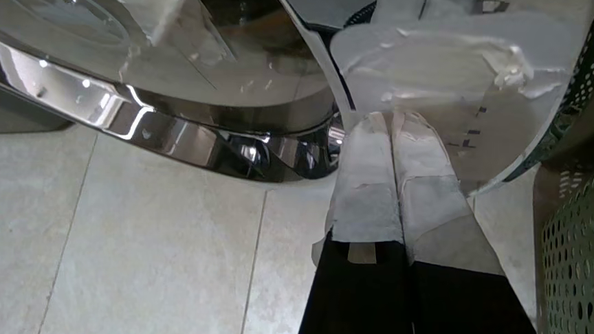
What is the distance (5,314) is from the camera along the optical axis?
2.765 ft

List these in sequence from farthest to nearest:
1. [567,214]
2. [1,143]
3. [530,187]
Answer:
[1,143]
[530,187]
[567,214]

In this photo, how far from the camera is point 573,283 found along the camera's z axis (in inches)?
17.64

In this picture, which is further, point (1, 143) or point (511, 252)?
point (1, 143)

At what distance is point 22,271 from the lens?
85.8 cm

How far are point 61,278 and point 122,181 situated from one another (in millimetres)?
192

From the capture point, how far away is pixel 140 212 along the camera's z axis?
2.746ft

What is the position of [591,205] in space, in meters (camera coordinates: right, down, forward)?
(0.285, 0.038, 0.397)

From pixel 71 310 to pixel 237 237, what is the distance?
308 mm

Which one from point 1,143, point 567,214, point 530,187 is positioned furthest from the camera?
point 1,143

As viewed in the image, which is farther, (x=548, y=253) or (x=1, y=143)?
(x=1, y=143)

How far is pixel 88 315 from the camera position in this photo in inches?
31.73

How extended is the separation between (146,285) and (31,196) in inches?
11.88

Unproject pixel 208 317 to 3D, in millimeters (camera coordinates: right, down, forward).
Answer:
(-140, 243, 755)

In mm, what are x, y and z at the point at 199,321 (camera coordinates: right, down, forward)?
(-154, 249, 757)

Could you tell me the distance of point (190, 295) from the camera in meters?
0.773

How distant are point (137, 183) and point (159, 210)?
0.072 meters

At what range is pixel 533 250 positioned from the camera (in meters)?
0.660

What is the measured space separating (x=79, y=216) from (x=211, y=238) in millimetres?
260

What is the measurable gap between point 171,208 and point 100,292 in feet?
0.590

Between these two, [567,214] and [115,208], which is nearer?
[567,214]

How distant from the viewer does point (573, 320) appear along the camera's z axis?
453 mm

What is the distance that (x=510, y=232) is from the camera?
0.678m
